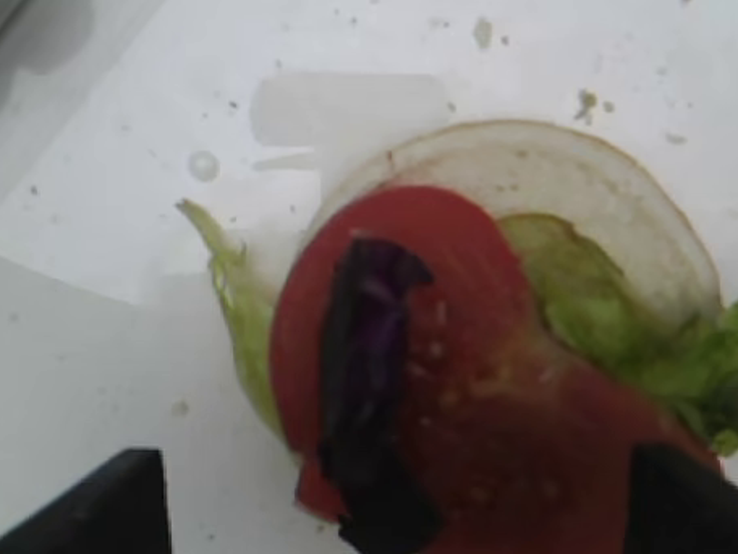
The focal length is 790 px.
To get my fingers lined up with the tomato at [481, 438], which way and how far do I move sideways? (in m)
right: 0.015 m

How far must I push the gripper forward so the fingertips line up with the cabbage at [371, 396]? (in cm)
1.5 cm

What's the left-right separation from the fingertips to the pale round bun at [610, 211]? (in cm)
right: 4.0 cm

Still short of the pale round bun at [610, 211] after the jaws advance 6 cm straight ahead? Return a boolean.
false

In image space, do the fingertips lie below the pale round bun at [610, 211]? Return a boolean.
true

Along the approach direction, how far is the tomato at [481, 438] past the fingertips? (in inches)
0.9 in

